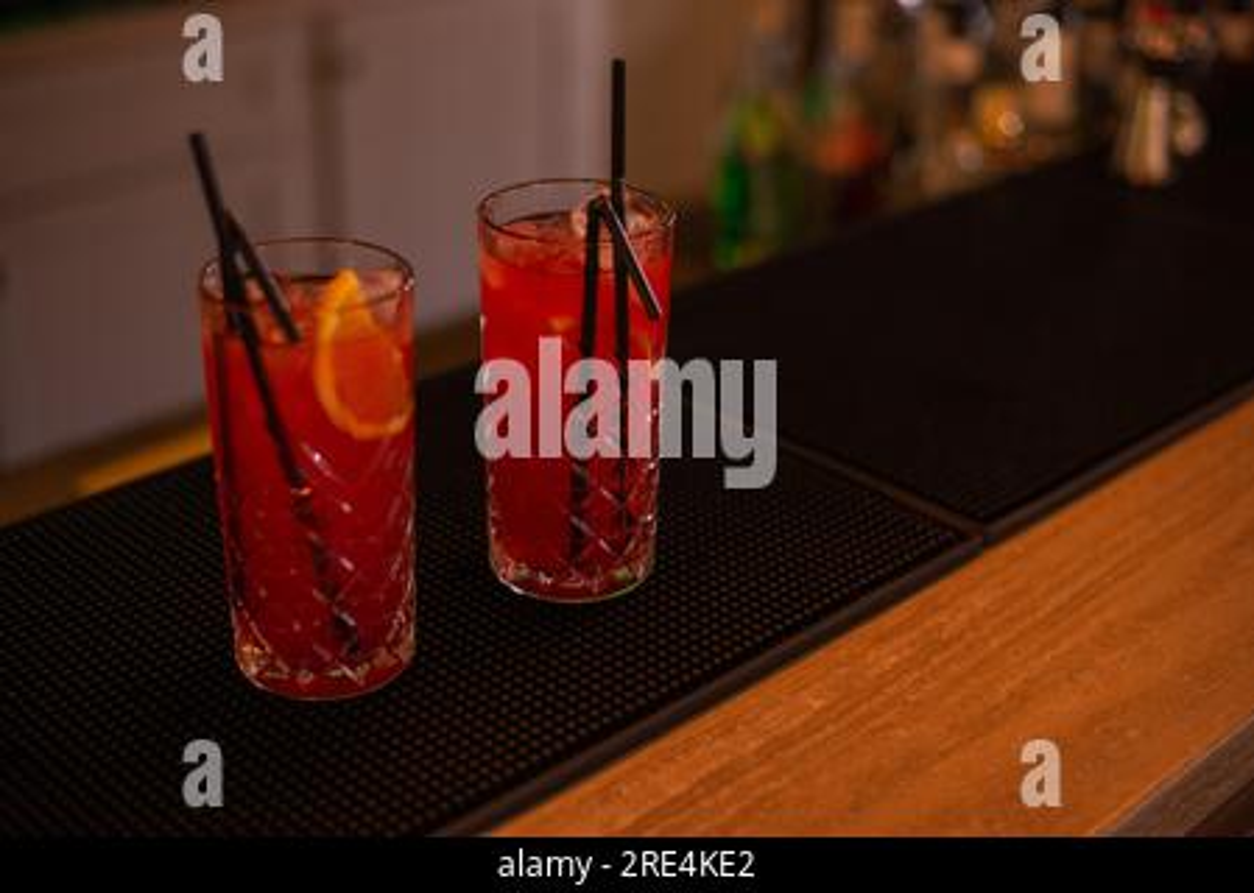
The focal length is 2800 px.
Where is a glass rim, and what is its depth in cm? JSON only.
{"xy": [311, 241], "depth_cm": 102.1}
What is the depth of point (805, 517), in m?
1.126
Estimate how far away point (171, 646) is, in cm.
102.1
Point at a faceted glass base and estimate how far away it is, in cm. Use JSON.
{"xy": [328, 673], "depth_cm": 99.1}
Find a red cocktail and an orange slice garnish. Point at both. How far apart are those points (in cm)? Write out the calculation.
Red cocktail: pixel (314, 470), depth ≈ 96.1 cm
Orange slice garnish: pixel (358, 364), depth ≈ 94.7 cm
Difference in the image plane ≈ 4.0 cm
Depth difference = 96.1 - 94.7 = 1.4 cm
Straight-line distance = √(difference in the image plane² + depth difference²) = √(4.0² + 1.4²) = 4.2 cm
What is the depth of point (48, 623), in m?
1.036
